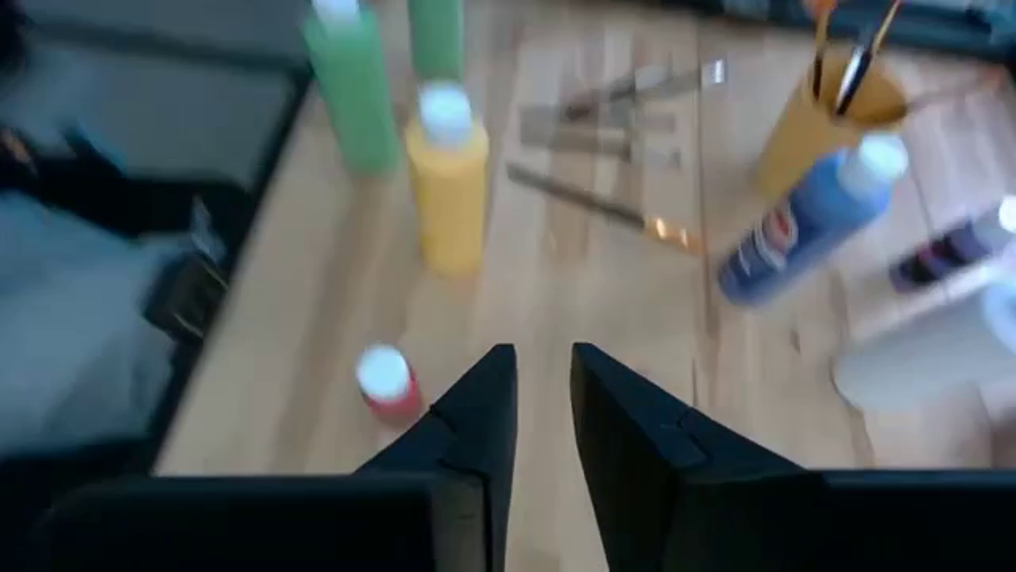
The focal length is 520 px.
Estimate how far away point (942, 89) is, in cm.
54.6
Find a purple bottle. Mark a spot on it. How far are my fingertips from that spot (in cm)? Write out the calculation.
Where the fingertips would meet: at (556, 371), depth ≈ 10.9 cm
Purple bottle: at (837, 199), depth ≈ 30.3 cm
Ahead = object depth − fingertip depth = 30.3 − 10.9 = 19.4 cm
Right of the fingertips ≈ 18.5 cm
Down from the fingertips ≈ -6.8 cm
Distance = √(ahead² + right² + down²) = √(19.4² + 18.5² + (-6.8)²) = 27.7 cm
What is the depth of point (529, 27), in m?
0.546
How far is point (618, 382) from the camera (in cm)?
8.6
